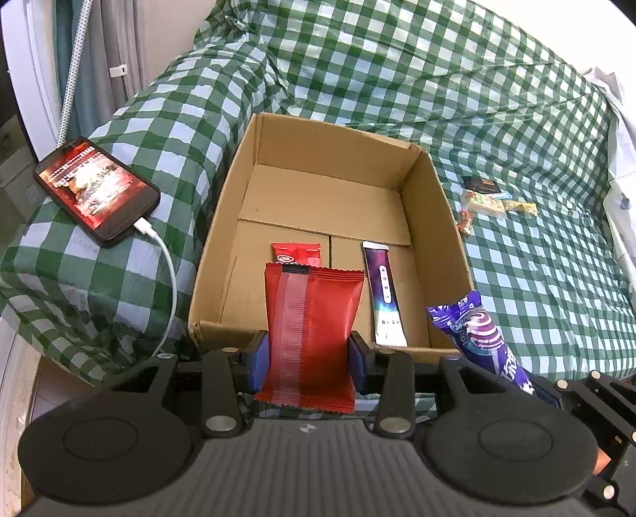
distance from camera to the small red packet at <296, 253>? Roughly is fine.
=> Maybe 15 inches.
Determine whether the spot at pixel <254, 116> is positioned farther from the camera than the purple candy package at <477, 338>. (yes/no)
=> Yes.
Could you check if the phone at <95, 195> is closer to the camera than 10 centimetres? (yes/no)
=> No.
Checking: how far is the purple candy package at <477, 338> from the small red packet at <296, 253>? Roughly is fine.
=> Best guess: 11 inches.
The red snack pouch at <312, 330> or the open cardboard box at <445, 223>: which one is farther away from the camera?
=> I think the open cardboard box.
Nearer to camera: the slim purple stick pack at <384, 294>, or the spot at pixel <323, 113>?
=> the slim purple stick pack at <384, 294>
